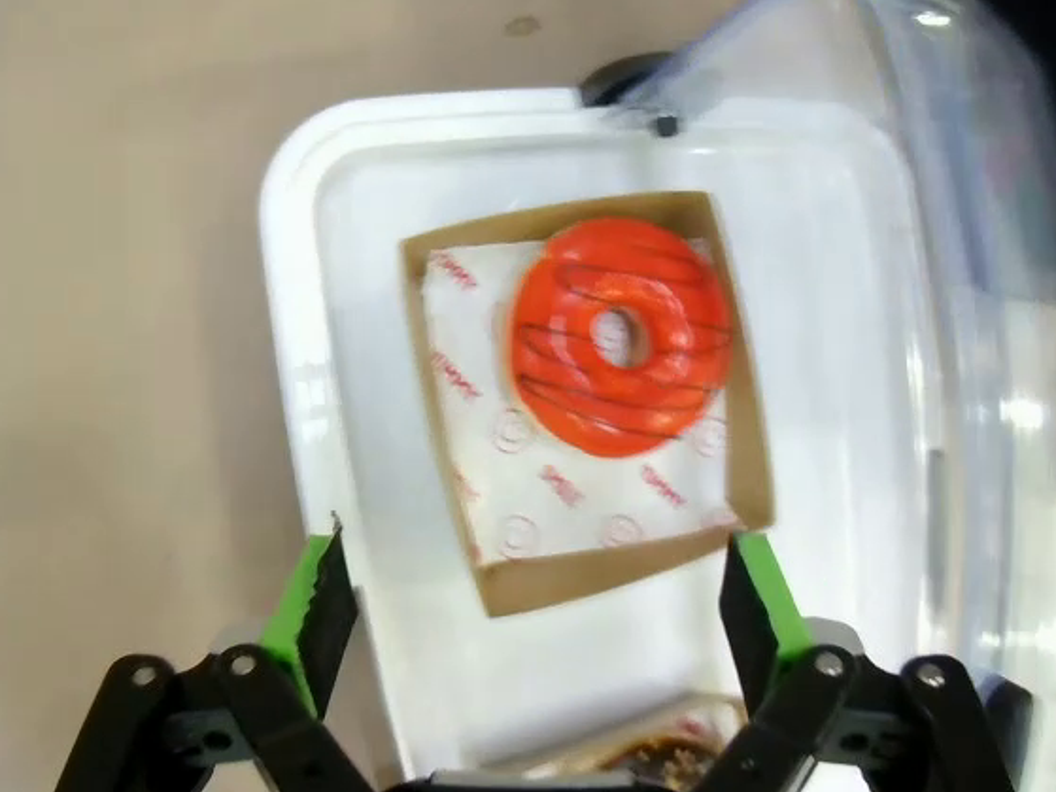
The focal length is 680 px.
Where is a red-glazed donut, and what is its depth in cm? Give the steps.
Position in the image: (628, 267)
Edge pixels: (555, 433), (683, 241)
Apparent size = √((683 - 555)² + (433 - 241)²) = 231 px
Physical size ≈ 8.8 cm
Distance = focal length · physical size / apparent size = 680 · 8.8 / 231 = 25.9 cm
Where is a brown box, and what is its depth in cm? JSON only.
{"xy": [518, 585], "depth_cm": 25.7}
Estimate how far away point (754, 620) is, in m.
0.111
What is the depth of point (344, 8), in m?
0.266
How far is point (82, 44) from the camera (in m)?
0.237
